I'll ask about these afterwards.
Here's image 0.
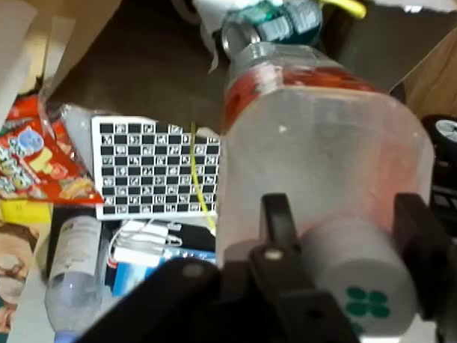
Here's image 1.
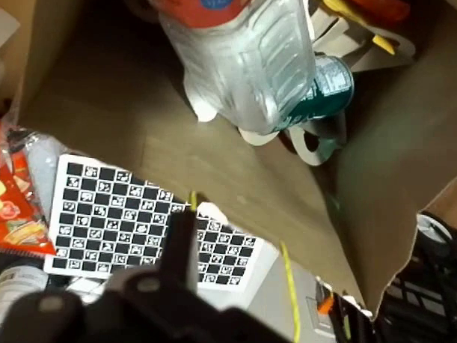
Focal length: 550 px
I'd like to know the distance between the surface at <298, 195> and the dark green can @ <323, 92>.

10.5 cm

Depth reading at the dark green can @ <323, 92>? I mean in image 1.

48.7 cm

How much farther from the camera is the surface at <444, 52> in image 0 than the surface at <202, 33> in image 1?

133.5 cm

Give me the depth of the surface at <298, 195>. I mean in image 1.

44.0 cm

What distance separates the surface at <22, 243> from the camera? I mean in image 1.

74.4 cm

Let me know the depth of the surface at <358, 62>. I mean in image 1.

51.6 cm

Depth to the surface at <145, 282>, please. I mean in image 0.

11.5 cm

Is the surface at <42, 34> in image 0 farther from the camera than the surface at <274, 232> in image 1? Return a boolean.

True

